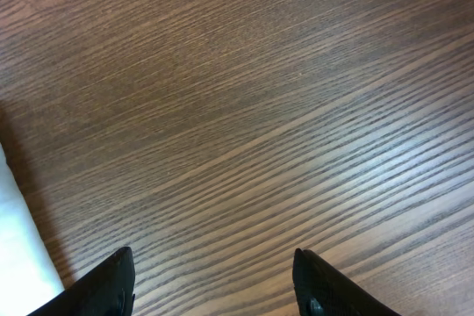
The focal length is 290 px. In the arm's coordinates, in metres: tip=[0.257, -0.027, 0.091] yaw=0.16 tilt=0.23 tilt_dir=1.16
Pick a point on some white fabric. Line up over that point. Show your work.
White fabric: at (1, 281)
Spot straight below the gripper: (201, 173)
Error right in the picture ≈ -0.129 m
Error up in the picture ≈ -0.064 m
Picture right, in the arm's axes = (cos(yaw), sin(yaw)) = (cos(0.16), sin(0.16)) = (0.987, 0.159)
Picture up, in the arm's axes = (-sin(yaw), cos(yaw)) = (-0.159, 0.987)
Move = error right × picture right + error up × picture up = -0.129 × (0.987, 0.159) + (-0.064) × (-0.159, 0.987) = (-0.117, -0.084) m
Goal = tip + move = (0.257, -0.027) + (-0.117, -0.084) = (0.140, -0.111) m
Distance to move = √((-0.117)² + (-0.084)²) = 0.144 m
Lined up already (within 0.02 m)? 0.144 ≥ 0.02, so no
